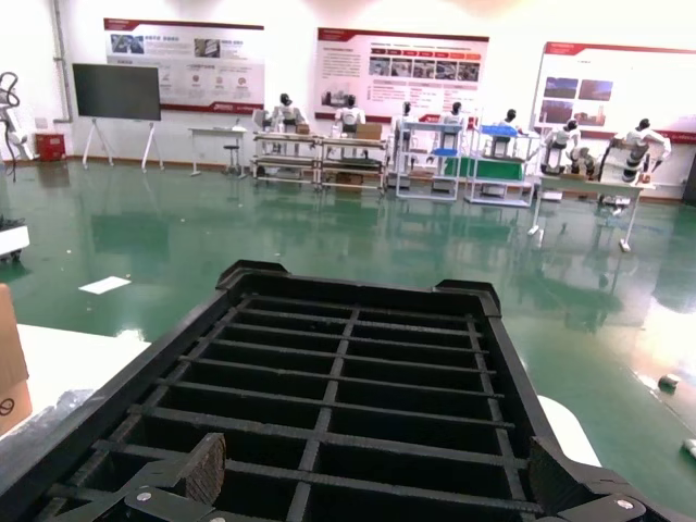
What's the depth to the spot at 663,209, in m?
6.809m
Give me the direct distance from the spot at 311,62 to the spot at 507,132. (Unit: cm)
302.8cm
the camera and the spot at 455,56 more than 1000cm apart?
nope
